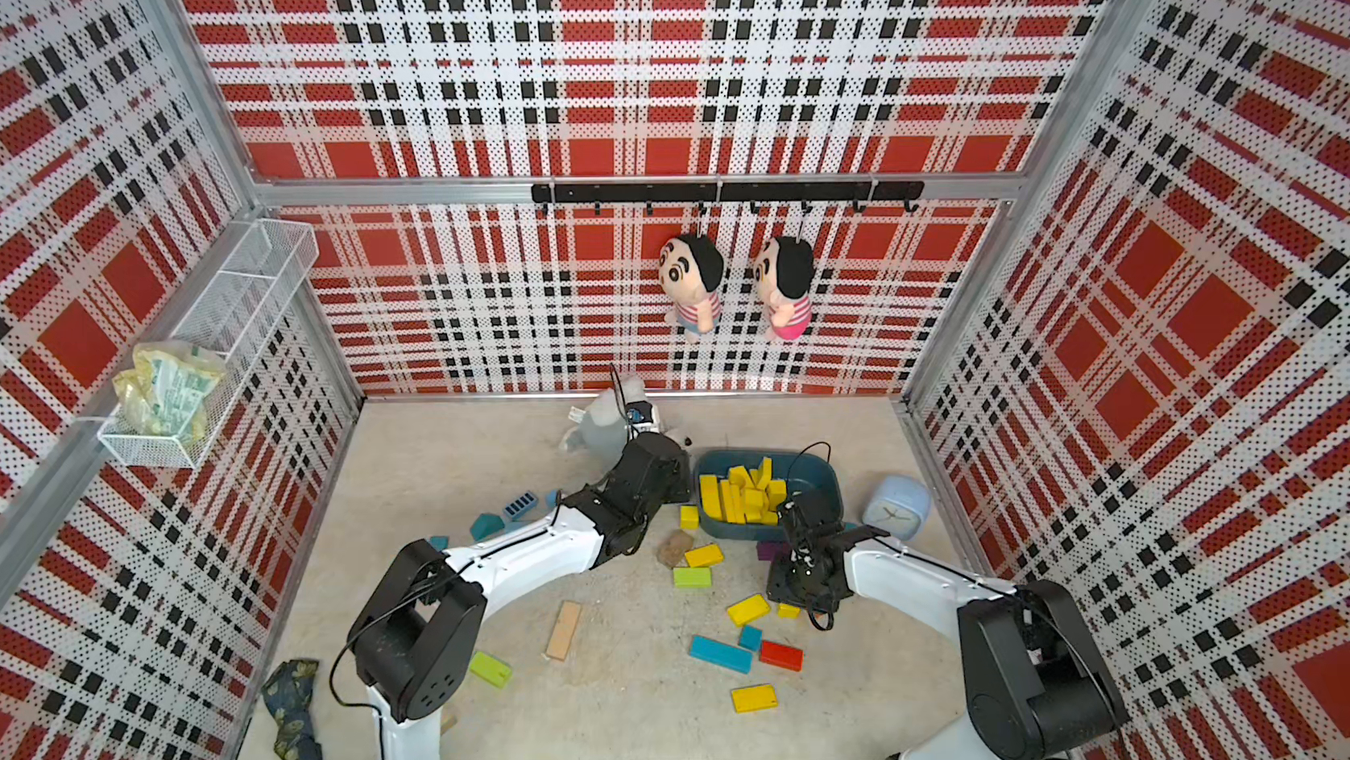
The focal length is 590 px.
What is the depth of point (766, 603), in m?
0.933
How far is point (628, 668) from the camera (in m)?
0.883
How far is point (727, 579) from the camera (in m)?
0.976
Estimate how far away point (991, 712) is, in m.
0.475
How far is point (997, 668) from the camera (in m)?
0.457
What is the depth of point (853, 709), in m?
0.844
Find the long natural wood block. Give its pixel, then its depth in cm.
(559, 647), 89.2 cm
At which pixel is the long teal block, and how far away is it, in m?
(711, 651), 0.892 m
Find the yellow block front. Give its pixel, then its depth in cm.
(756, 698), 84.6 cm
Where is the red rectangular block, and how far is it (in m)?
(788, 659), 0.886 m
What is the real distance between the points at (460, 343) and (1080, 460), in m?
1.058
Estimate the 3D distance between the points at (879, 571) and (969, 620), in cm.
14.1
